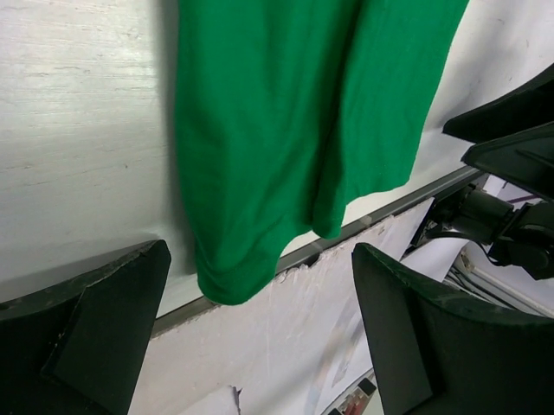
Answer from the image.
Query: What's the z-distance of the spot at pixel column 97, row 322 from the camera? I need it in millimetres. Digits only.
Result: 93
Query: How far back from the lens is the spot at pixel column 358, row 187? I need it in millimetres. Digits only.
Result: 232
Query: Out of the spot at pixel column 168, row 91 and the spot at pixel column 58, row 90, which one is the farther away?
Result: spot at pixel column 168, row 91
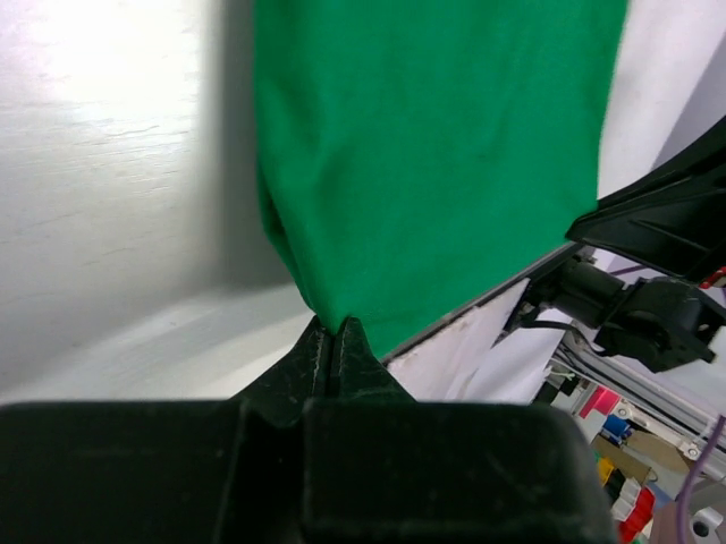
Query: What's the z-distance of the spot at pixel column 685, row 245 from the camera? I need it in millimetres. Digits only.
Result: 272
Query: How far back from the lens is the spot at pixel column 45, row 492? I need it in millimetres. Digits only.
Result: 31
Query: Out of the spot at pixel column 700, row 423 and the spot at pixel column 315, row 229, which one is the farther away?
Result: spot at pixel column 700, row 423
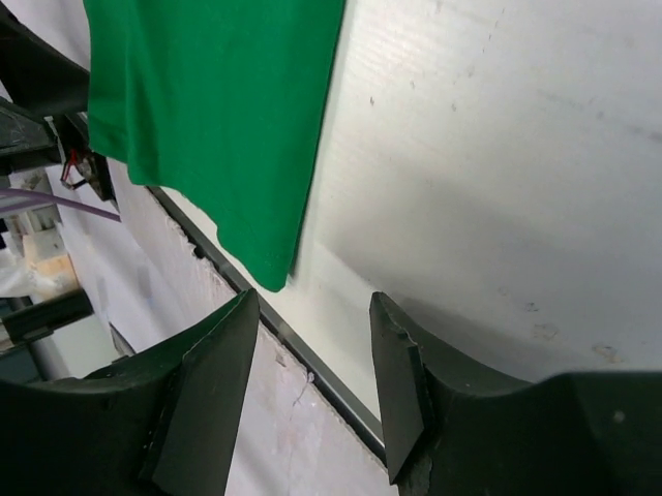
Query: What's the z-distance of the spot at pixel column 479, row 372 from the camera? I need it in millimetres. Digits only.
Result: 78
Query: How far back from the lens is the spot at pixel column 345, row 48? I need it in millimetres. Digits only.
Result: 127
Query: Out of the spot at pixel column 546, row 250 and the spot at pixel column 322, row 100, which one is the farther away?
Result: spot at pixel column 322, row 100
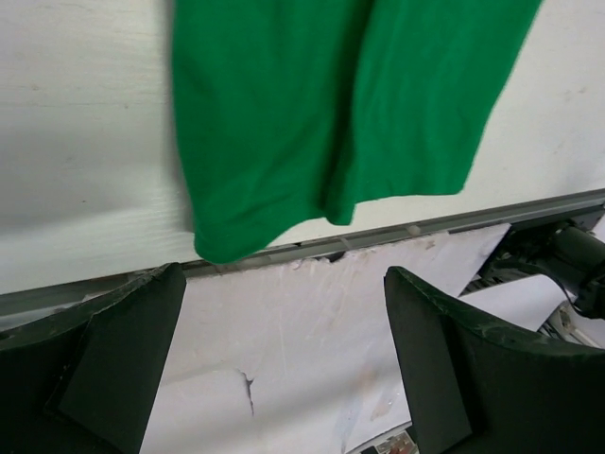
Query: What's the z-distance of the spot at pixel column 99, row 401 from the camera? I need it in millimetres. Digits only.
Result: 90
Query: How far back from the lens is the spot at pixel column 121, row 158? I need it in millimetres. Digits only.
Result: 159
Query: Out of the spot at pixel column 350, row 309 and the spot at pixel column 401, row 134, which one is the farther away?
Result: spot at pixel column 350, row 309
